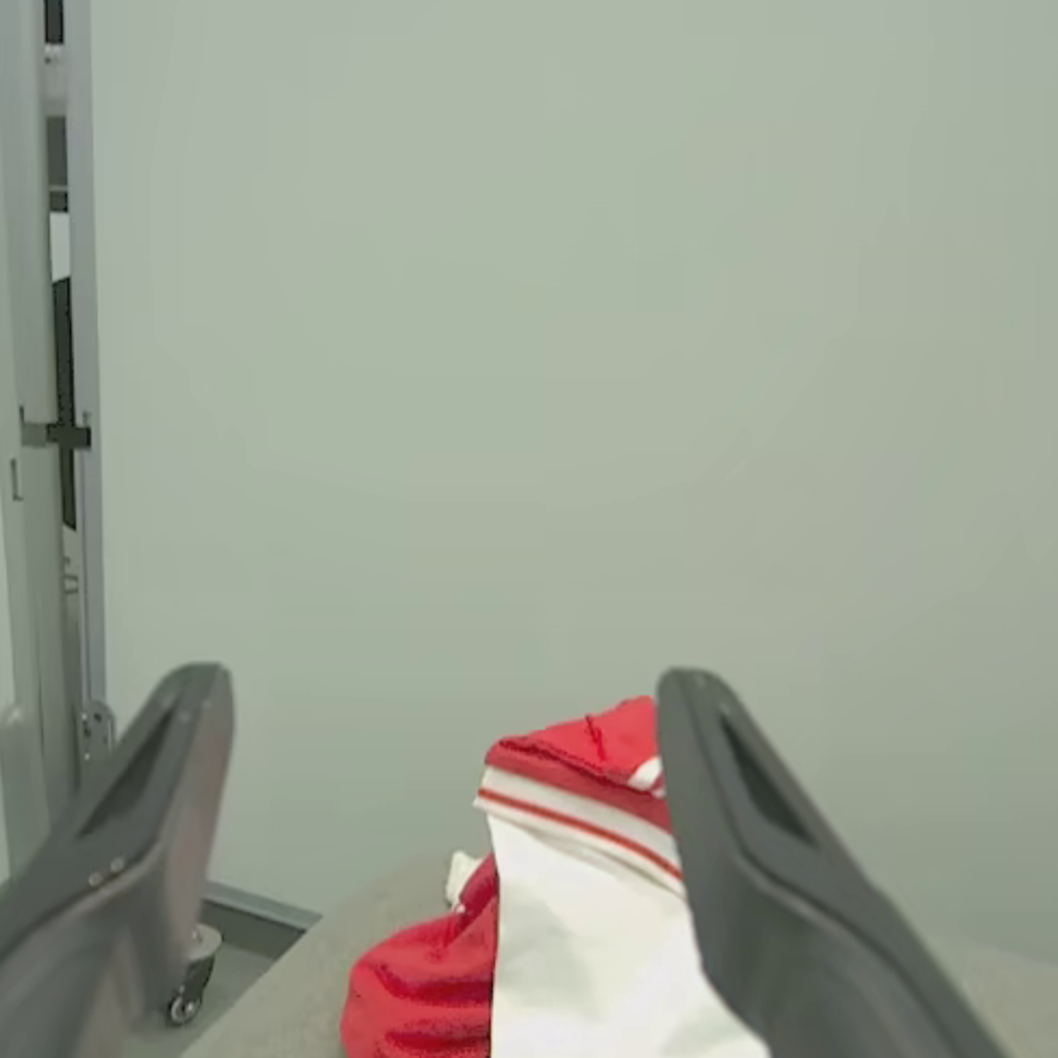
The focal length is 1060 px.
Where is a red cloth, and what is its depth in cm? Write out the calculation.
Position in the image: (420, 978)
Endpoints: (352, 969), (492, 978)
Size in pixels = sqrt((492 - 352)^2 + (978 - 969)^2) = 140 px
Real size: about 5.2 cm
Distance from the camera = focal length * real size / size in pixels = 1060 * 5.2 / 140 = 39.4 cm
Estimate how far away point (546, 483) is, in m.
0.777
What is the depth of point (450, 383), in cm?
78.5
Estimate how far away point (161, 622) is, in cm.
95.3
